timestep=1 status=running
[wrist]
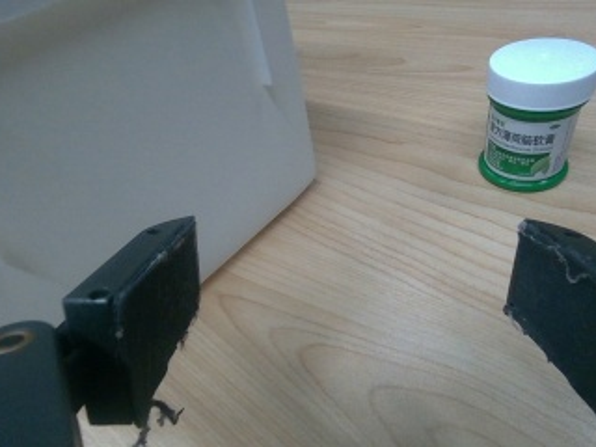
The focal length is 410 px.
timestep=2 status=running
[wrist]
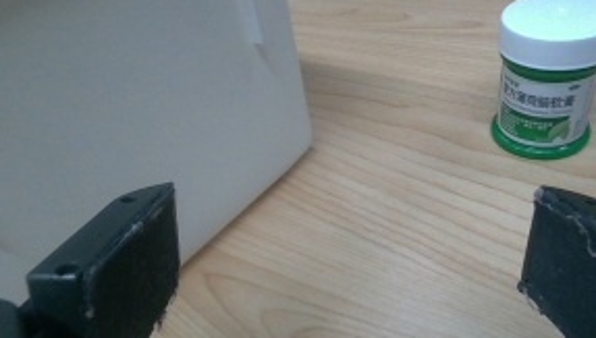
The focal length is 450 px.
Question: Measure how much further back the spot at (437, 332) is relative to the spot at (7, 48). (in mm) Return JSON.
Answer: {"estimate_mm": 33}

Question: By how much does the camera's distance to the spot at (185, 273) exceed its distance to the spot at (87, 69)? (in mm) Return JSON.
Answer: {"estimate_mm": 55}

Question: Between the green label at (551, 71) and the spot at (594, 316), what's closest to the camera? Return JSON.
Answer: {"estimate": "spot at (594, 316)"}

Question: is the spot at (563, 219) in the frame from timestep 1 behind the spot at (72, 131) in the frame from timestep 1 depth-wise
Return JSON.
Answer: {"estimate": true}

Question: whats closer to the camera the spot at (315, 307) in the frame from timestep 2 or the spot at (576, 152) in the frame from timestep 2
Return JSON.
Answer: {"estimate": "spot at (315, 307) in the frame from timestep 2"}

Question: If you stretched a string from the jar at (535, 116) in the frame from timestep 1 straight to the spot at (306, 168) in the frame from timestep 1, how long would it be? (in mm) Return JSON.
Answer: {"estimate_mm": 104}

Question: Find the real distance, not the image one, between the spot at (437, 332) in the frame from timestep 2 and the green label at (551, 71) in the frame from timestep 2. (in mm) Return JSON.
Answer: {"estimate_mm": 101}

